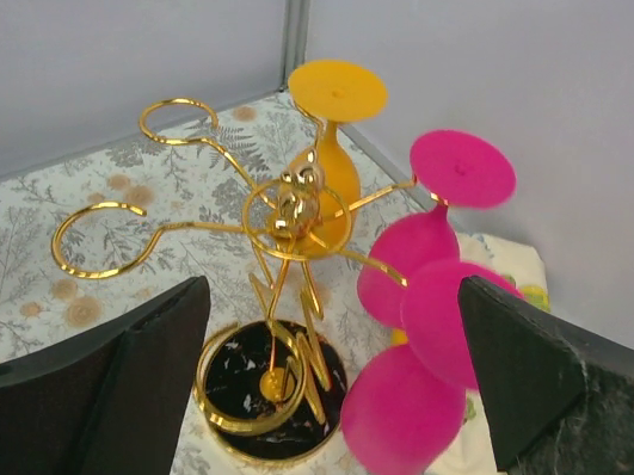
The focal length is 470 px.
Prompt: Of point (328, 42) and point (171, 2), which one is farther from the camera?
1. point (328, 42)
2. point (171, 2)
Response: 1

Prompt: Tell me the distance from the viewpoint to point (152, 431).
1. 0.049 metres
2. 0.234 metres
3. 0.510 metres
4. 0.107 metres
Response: 4

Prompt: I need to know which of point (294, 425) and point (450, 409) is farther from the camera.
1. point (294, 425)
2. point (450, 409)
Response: 1

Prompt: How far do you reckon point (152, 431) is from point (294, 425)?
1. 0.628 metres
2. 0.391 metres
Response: 2

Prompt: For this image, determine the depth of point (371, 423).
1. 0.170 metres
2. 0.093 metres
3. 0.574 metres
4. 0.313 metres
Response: 4

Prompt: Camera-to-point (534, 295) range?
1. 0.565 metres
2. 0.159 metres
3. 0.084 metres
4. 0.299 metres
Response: 1

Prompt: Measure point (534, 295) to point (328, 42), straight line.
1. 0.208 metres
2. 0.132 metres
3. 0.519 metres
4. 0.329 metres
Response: 3

